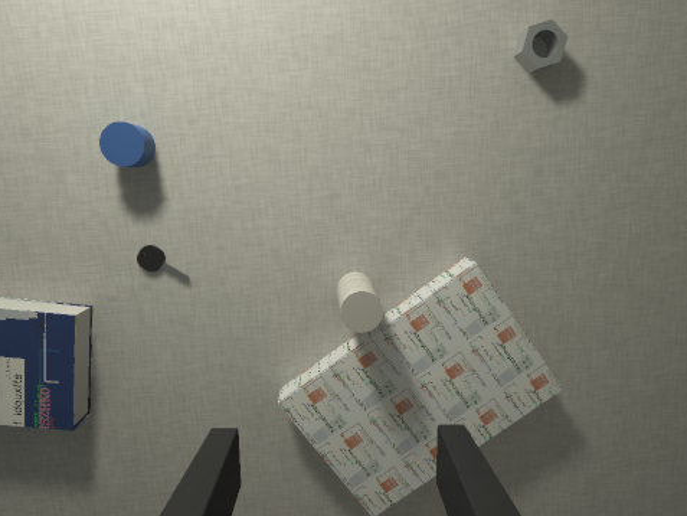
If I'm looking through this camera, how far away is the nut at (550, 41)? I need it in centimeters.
About 41.8 centimeters from the camera.

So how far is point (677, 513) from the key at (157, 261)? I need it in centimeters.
Around 66.2 centimeters, point to point.

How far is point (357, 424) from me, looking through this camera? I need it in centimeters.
Roughly 45.4 centimeters.

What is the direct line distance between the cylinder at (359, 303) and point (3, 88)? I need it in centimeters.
About 39.0 centimeters apart.

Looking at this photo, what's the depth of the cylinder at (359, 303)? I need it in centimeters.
Its depth is about 38.2 centimeters.

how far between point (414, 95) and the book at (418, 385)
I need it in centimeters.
approx 28.9 centimeters

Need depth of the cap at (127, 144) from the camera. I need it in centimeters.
Estimated at 39.9 centimeters.

